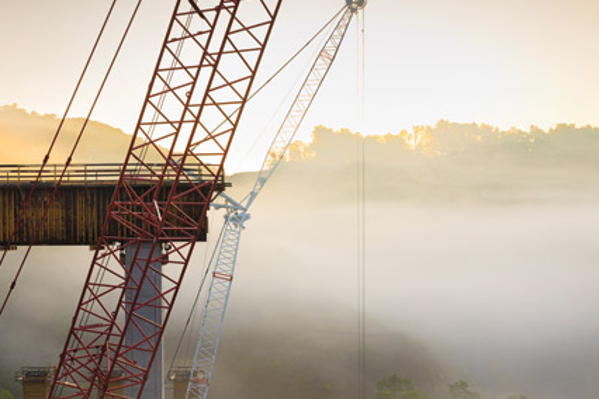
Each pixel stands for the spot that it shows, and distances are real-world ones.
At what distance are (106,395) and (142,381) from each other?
1.39 m

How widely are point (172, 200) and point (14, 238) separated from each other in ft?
22.4

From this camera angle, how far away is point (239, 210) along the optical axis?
197 ft

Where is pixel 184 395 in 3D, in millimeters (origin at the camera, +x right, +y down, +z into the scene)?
(-6443, 11063, 46823)

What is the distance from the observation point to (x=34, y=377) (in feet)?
138

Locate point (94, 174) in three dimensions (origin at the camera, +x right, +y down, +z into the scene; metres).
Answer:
(-7.33, -0.89, 29.91)

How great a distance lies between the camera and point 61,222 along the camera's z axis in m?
29.4

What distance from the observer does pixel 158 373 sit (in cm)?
2934

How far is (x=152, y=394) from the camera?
1168 inches

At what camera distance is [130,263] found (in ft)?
94.5

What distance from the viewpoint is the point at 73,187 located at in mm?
29453

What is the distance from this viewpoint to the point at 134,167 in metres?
28.6

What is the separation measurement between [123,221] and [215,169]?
345 cm

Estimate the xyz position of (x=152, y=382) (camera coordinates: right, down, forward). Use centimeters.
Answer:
(-524, 656, 2958)

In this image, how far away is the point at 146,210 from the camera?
26.5 metres
